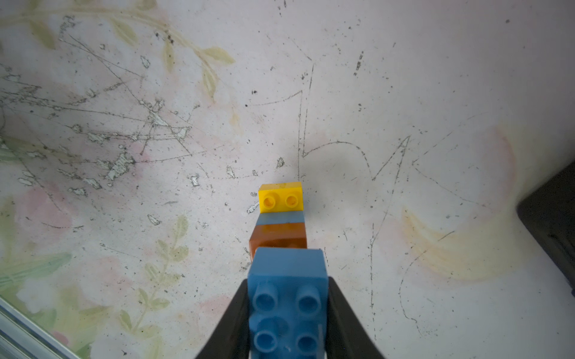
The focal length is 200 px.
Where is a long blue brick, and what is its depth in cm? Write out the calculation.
Position in the image: (294, 216)
Opposite edges: (257, 219), (303, 216)
Apparent size = √((303 - 257)² + (219 - 216)²) = 46 px
Actual size ≈ 3.1 cm
Distance = focal length · actual size / apparent size = 200 · 3.1 / 46 = 13.5 cm
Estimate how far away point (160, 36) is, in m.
0.183
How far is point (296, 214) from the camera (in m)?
0.134
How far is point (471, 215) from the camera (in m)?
0.200
